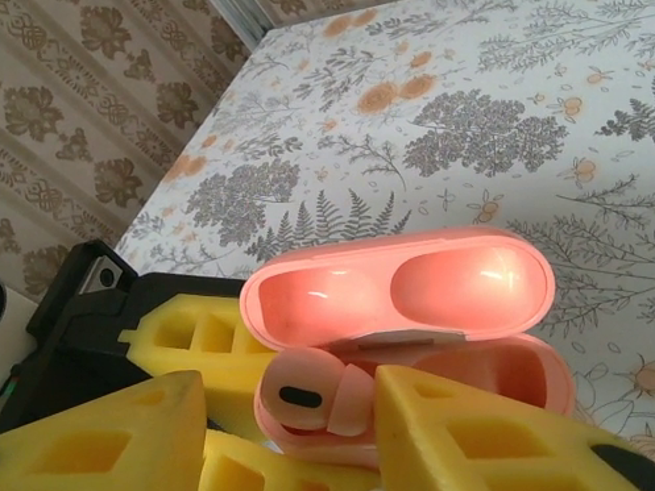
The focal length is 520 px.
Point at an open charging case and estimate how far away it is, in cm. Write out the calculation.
Pixel: (398, 288)
Endpoints: (265, 265), (536, 323)
Apparent size = √((536 − 265)² + (323 − 265)²) = 277 px
Physical size ≈ 5.2 cm
Distance = focal length × physical size / apparent size = 520 × 5.2 / 277 = 9.8 cm
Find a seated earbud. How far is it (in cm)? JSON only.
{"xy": [314, 398], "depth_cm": 9.6}
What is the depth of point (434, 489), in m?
0.061
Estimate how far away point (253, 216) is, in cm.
49.4
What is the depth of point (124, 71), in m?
0.687
